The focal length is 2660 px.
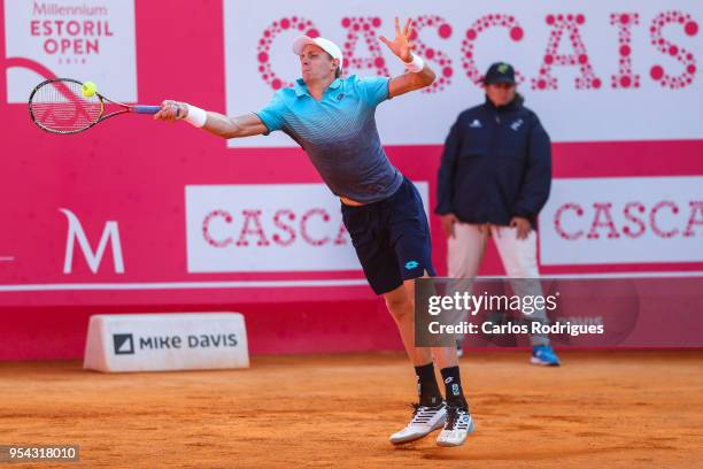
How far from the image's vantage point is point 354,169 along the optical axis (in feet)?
43.0

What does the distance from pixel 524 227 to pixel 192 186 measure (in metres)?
2.73

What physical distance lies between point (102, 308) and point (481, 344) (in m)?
3.19

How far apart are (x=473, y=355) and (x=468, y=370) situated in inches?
86.9

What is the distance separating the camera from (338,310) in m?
22.6

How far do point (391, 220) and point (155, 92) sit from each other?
803cm

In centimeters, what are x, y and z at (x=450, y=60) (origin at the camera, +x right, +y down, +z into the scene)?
(81, -142, 2173)

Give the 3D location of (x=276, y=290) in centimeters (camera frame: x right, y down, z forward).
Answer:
(-61, 45, 2152)

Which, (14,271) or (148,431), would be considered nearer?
(148,431)

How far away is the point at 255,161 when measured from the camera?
21.5m

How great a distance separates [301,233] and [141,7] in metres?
2.23

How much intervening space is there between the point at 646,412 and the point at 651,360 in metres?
6.31

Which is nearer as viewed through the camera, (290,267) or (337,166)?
(337,166)

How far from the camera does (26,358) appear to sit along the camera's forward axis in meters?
21.9

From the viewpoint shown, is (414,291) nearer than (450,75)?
Yes

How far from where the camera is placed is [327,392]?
17766 mm

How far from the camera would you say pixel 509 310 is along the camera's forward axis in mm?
20391

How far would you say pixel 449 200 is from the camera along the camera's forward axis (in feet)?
69.4

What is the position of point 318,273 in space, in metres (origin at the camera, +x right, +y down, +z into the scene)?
(-0.27, 0.31, 21.61)

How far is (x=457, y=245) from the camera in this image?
69.2 ft

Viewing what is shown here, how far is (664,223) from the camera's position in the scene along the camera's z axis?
21.9 meters
